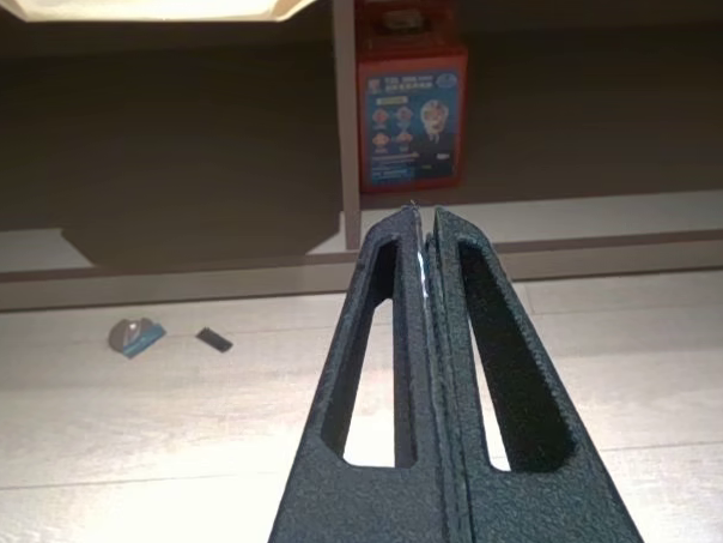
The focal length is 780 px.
> What distance is pixel column 245, row 348 from the camera at in millimetres?
934 mm.
> how far away is pixel column 181, row 234 from the camera in this shot
(Unit: millimetres)
968 mm.
> Verify: pixel column 656, row 18 has smaller depth from the camera than pixel column 28, row 421.
No.
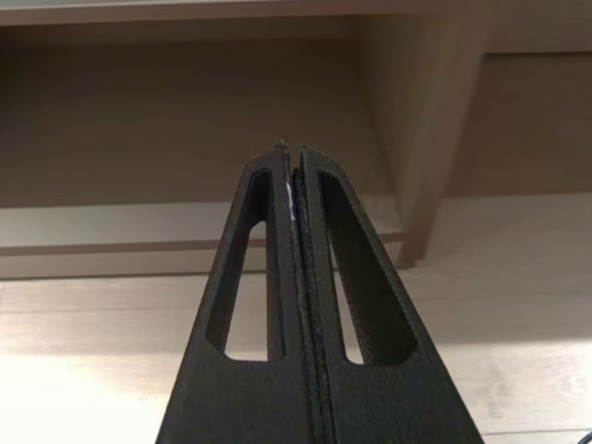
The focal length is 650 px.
> What distance is pixel column 514, row 53 from the camera at in millimetres?
1323 mm.
> how far away is pixel column 103, row 358 from the camera in this shot
(Unit: millimetres)
822 mm.
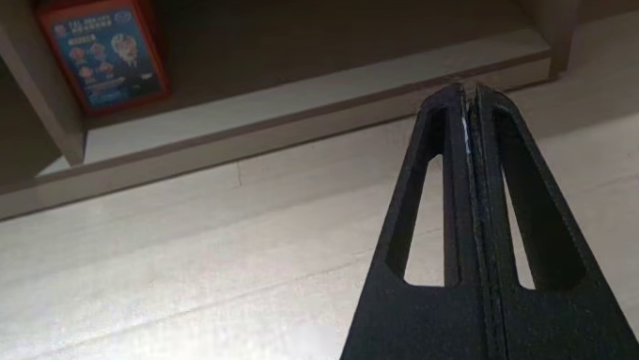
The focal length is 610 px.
> What distance is pixel column 471, row 44 from the camera at in millimetres?
1035 mm.
> how far away is pixel column 340, row 172 from the camera in this shot
(Unit: millimetres)
984 mm.
